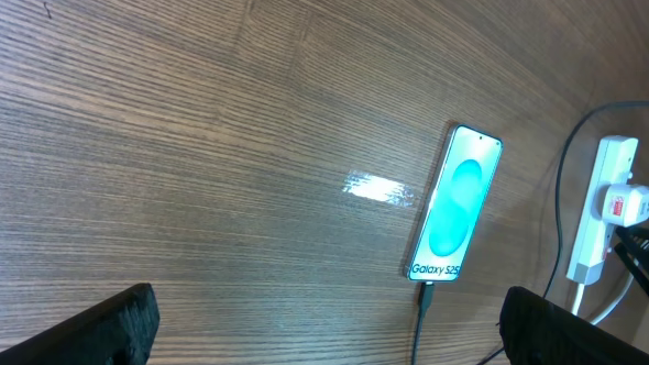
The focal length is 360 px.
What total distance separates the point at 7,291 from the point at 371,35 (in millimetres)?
254

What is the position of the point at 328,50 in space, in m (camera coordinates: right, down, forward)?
(0.003, -0.086, 0.231)

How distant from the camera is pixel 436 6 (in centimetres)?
26.4

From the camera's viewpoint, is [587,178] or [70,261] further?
[587,178]

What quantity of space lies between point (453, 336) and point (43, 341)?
1.320 feet

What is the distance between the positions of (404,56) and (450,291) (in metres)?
0.241

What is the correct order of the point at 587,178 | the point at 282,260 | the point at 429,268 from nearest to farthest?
1. the point at 282,260
2. the point at 429,268
3. the point at 587,178

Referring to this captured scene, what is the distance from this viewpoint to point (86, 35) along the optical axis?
6.71 inches

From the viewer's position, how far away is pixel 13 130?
0.167 metres

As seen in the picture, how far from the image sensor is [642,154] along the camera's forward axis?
51.5cm

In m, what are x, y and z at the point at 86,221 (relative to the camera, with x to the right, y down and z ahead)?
(-0.126, 0.021, 0.191)

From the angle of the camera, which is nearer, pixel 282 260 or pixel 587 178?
pixel 282 260

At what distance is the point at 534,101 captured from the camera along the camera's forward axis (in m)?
0.352

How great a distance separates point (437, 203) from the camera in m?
0.309

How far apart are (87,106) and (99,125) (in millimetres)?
11

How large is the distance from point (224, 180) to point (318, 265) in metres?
0.100

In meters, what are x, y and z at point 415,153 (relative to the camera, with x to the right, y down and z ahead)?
(0.075, -0.024, 0.291)

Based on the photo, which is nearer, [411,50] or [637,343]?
[411,50]

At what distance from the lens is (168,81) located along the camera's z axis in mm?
192

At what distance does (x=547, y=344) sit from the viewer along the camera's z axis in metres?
0.076

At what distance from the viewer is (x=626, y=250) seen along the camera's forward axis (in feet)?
1.498

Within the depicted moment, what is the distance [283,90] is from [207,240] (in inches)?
4.13

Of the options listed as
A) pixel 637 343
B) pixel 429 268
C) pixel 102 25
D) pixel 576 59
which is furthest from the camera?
pixel 637 343
